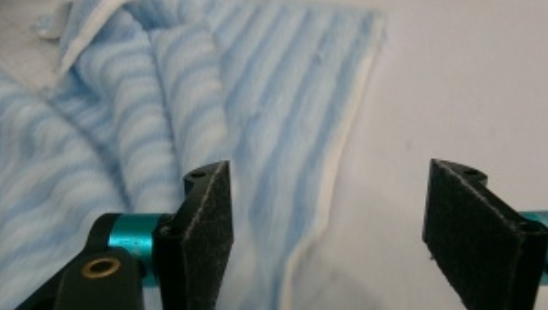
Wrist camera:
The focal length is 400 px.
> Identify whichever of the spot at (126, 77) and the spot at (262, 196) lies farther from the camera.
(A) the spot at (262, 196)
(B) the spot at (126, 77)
B
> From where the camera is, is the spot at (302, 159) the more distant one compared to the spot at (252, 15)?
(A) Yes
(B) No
B
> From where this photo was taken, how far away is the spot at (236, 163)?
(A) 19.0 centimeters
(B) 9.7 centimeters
A
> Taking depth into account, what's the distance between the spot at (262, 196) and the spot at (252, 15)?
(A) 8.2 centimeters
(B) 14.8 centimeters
B
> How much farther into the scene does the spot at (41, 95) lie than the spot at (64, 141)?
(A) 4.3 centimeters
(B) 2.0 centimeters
A
